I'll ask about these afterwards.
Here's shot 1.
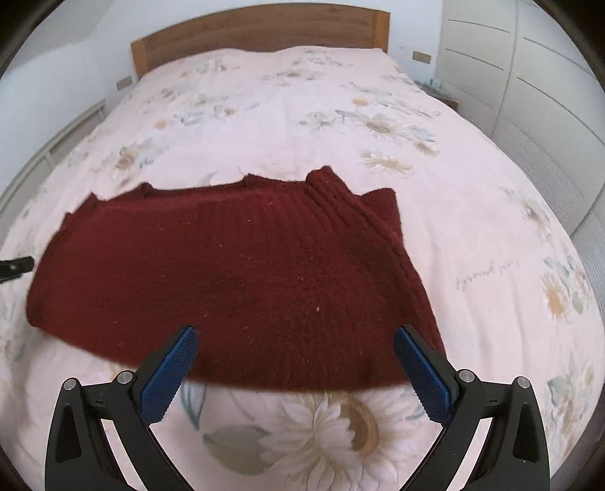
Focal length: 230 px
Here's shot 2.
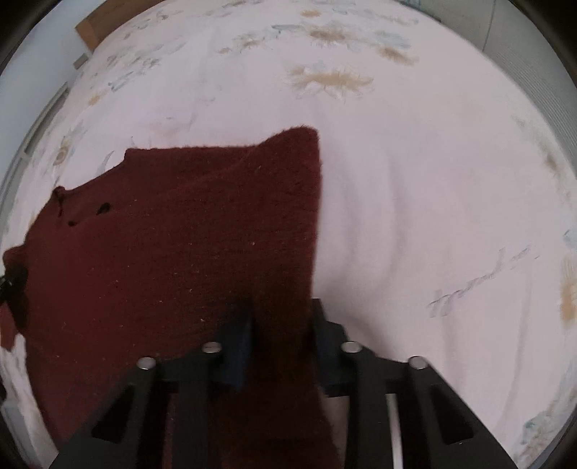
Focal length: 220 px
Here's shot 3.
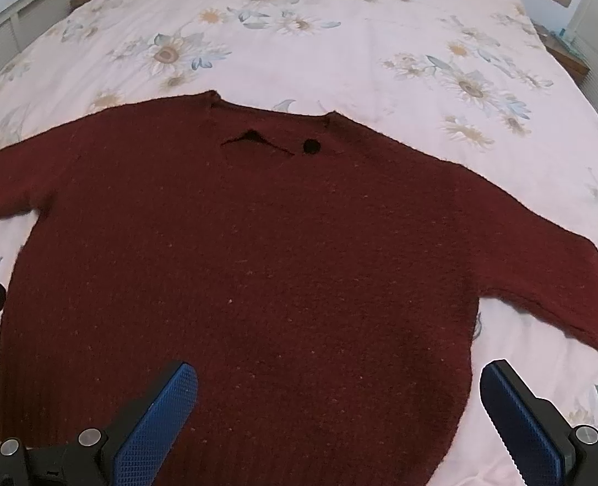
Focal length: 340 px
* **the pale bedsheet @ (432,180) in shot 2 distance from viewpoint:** 0.128 m
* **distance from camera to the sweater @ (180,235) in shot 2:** 0.125 m
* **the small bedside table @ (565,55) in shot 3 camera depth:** 1.128 m
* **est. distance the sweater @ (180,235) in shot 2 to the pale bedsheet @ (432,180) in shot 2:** 0.174 m
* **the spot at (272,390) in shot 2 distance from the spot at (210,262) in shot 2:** 0.076 m
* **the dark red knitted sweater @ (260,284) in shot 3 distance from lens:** 0.305 m
